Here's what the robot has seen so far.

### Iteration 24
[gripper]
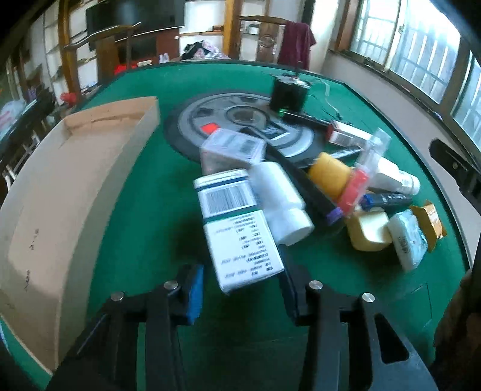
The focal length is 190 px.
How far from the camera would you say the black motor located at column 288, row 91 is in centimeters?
23.7 centimetres.
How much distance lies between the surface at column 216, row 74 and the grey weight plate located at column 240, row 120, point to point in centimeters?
26.3 centimetres.
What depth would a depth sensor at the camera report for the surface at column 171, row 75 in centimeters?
37.5 centimetres.
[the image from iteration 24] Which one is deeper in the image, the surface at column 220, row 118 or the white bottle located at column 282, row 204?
The surface at column 220, row 118.
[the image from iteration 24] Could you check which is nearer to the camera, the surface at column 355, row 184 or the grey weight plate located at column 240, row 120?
The surface at column 355, row 184.

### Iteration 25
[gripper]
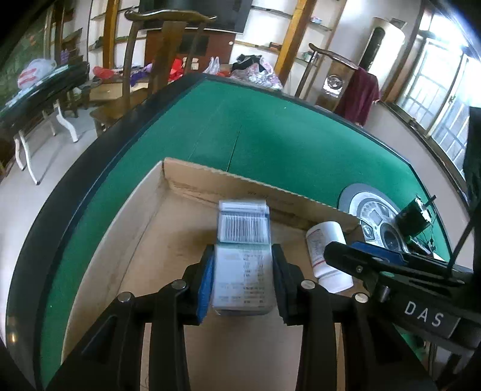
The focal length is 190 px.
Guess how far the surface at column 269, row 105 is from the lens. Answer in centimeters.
36.1 centimetres.

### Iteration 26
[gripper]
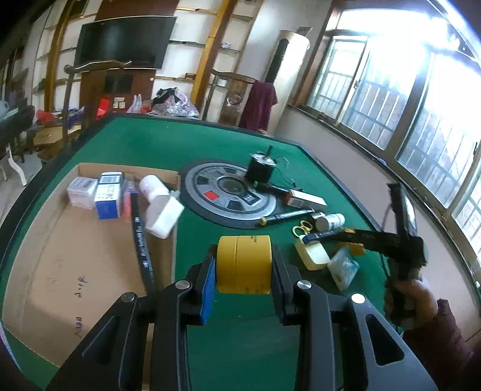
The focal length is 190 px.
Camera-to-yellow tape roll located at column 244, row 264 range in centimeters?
9.7 centimetres.
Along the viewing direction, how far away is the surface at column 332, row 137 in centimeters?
136.3 centimetres.

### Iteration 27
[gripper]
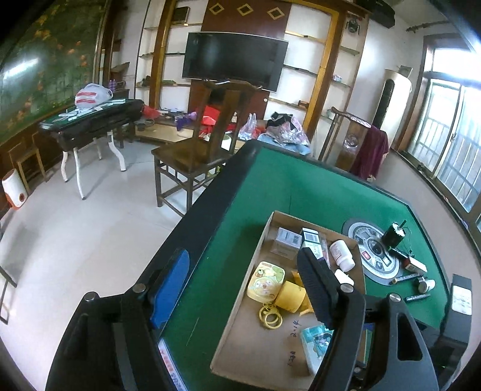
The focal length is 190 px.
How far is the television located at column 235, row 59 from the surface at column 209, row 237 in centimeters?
210.3 centimetres.
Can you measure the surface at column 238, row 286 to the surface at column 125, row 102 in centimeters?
153.2 centimetres.
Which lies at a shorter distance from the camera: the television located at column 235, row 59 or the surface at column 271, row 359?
The surface at column 271, row 359.
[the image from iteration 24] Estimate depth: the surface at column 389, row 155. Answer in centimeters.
25.5 centimetres.
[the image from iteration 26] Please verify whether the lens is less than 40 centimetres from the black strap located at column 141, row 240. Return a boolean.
True
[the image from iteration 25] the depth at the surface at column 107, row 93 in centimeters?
131.8 centimetres.
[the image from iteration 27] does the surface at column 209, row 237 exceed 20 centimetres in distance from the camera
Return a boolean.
True
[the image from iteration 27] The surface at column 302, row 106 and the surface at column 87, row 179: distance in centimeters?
243.0 centimetres.
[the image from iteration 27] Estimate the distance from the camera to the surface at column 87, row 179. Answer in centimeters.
133.5 centimetres.
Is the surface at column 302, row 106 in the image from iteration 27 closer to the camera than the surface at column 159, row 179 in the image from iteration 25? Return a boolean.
False
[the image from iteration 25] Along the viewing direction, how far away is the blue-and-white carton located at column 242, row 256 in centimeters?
10.3 centimetres.
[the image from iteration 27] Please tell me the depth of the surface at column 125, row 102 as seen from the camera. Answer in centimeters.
108.0 centimetres.
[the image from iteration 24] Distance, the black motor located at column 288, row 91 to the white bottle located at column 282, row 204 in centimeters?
21.4 centimetres.
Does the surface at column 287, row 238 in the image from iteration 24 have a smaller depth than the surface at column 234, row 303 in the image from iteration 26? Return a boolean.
True
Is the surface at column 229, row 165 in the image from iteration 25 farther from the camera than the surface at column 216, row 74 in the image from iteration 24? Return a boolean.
False
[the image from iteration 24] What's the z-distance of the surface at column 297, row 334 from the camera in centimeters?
10.4 centimetres.
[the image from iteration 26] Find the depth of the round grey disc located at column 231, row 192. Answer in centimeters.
35.6 centimetres.
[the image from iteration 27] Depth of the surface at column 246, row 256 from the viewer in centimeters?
29.2 centimetres.
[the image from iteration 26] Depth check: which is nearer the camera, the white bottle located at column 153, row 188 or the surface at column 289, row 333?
The surface at column 289, row 333.
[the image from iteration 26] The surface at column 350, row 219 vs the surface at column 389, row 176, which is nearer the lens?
The surface at column 350, row 219.
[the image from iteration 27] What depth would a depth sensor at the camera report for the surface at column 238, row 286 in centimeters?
24.7 centimetres.
